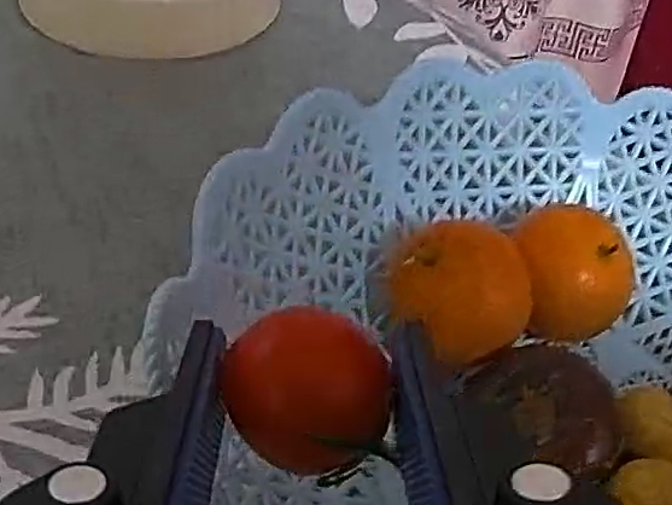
If a hand at the photo's centre reaches for the light blue lattice basket at (551, 119), does it go left or right?
Right
Which way, left or right, is the wrong direction to pan the camera to centre the brown fruit at (544, 406)?
Left
To make the brown fruit at (544, 406) bump the red tomato at (305, 390) by a sideways shove, should the shove go leftward or rightward, as the camera sees it?
Leftward
Moving at the same steady speed straight from the camera, which could the gripper reach last, the brown fruit at (544, 406) or the red tomato at (305, 390)?
The brown fruit
